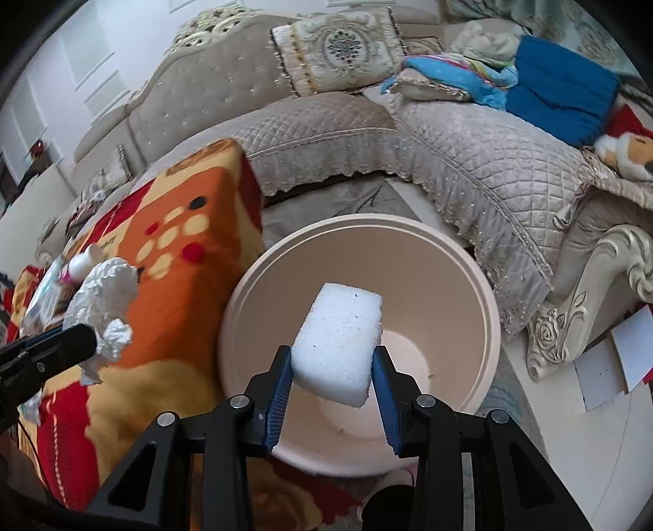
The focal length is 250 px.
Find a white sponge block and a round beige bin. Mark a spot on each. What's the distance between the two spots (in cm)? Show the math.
White sponge block: pixel (338, 336), depth ≈ 11.5 cm
Round beige bin: pixel (459, 301), depth ≈ 24.3 cm
Gap in the image plane ≈ 13.4 cm
Depth gap = 24.3 - 11.5 = 12.8 cm
Distance = √(gap in the image plane² + depth gap²) = √(13.4² + 12.8²) = 18.5 cm
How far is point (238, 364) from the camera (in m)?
0.230
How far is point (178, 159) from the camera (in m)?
0.892
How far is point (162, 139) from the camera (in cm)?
115.2
